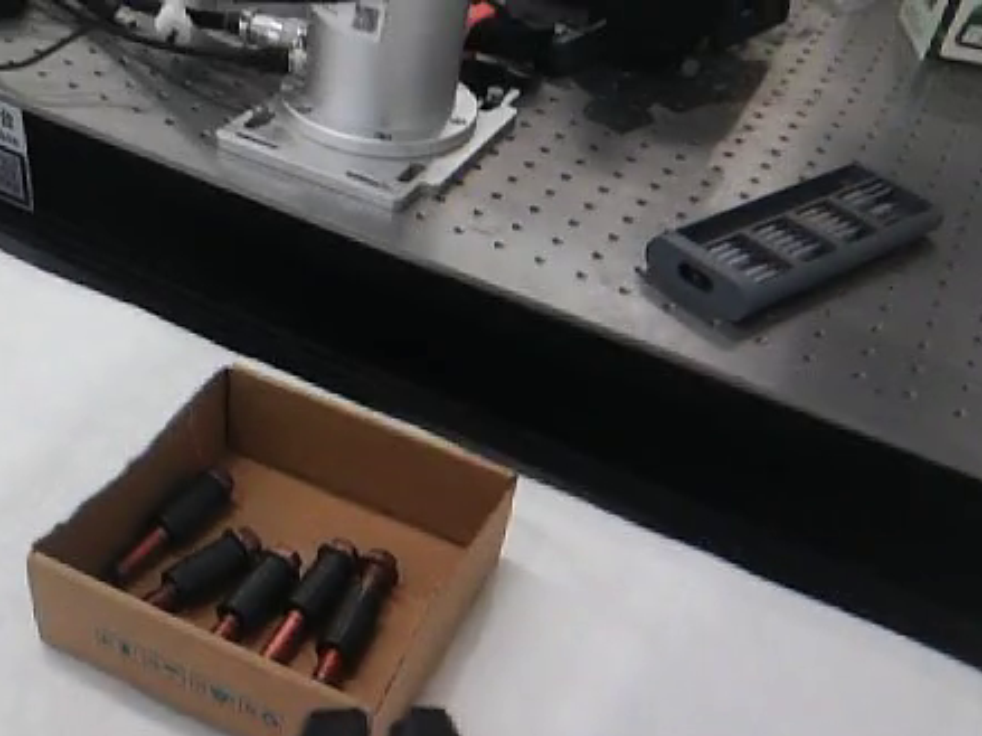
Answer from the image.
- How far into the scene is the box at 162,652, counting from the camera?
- approx. 0.411m
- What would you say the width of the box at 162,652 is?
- approx. 0.157m
